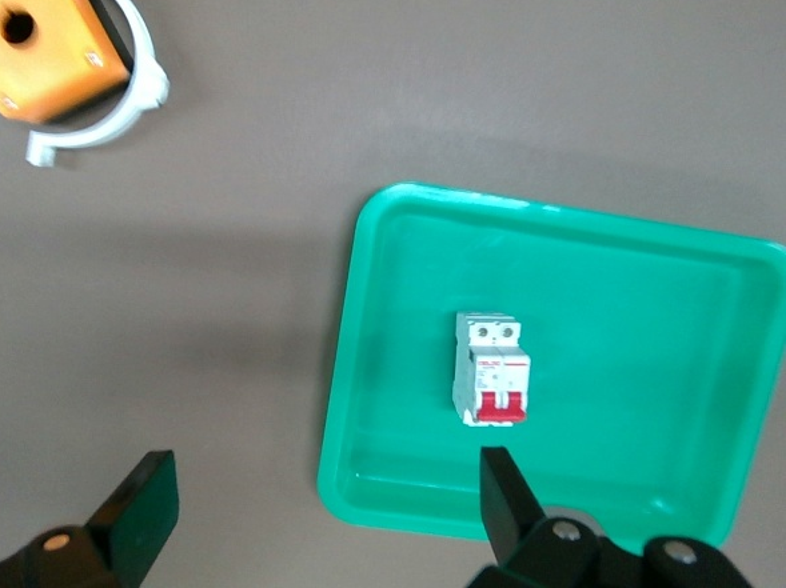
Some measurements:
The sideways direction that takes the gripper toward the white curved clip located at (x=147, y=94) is left.
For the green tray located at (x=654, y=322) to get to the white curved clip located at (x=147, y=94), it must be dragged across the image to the left.
